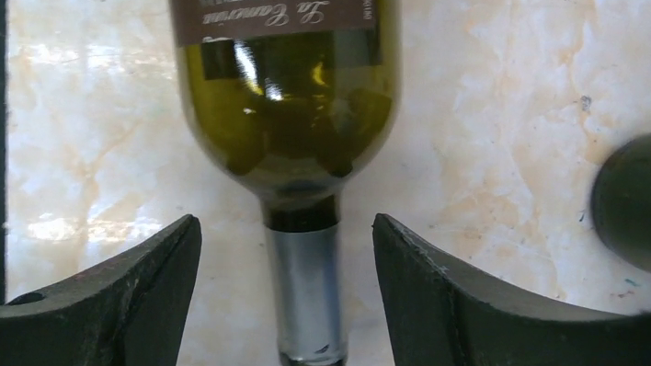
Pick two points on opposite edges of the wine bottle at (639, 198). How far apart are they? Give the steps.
Real span ~ 6.3 cm
Opposite edges: (639, 137), (639, 267)
Span in pixels = 267 - 137 = 130 px
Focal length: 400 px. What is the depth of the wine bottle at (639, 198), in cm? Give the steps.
Distance from the camera = focal length * real span / span in pixels = 400 * 6.3 / 130 = 19.4 cm
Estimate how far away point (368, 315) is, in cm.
19.2
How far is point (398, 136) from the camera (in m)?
0.184
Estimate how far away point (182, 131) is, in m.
0.169
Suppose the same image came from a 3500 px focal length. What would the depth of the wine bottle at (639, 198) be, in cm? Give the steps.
Distance from the camera = focal length * real span / span in pixels = 3500 * 6.3 / 130 = 169.6 cm
